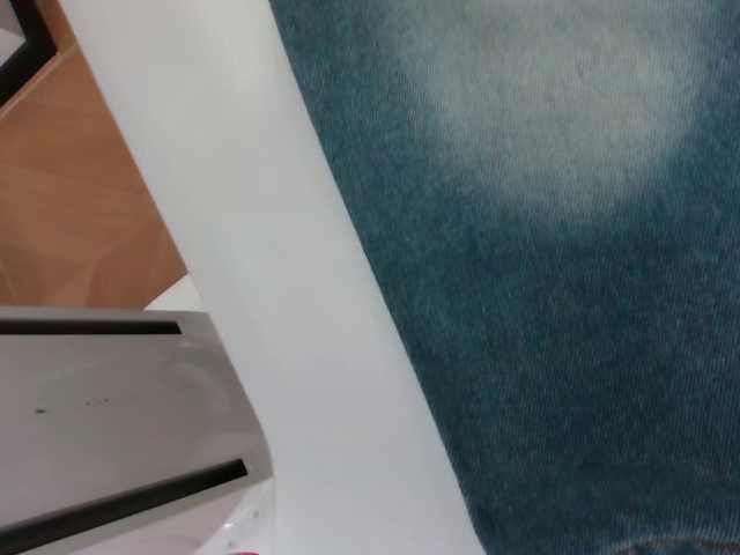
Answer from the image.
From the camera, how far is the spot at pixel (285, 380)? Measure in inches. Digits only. 9.8
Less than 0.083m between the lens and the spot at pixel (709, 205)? no
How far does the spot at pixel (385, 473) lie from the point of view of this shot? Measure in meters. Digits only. 0.231
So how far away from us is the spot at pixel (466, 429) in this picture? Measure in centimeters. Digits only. 22.0
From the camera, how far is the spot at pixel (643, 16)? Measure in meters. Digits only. 0.204
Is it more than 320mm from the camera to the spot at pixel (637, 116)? no
